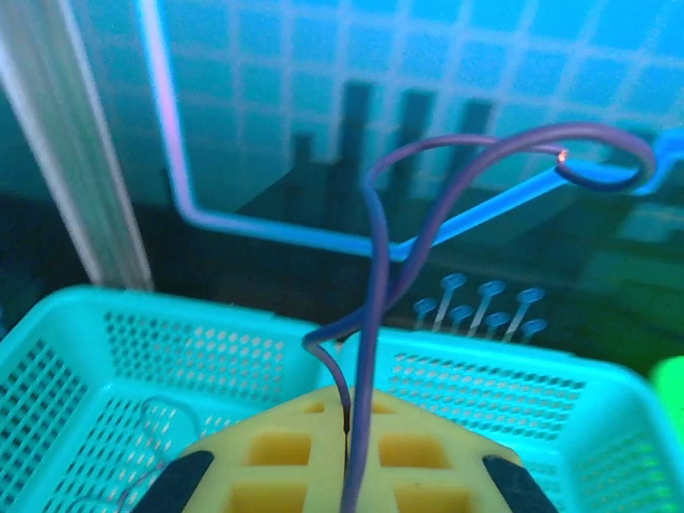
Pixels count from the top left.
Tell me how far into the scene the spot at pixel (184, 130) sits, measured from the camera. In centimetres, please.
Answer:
34.0
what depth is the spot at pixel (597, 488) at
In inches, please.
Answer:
13.9
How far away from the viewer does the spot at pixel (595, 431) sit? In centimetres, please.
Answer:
36.4
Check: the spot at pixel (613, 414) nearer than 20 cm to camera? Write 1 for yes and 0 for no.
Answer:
0
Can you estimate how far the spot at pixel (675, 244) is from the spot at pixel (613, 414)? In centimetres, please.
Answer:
15.0
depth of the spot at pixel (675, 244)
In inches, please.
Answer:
13.1
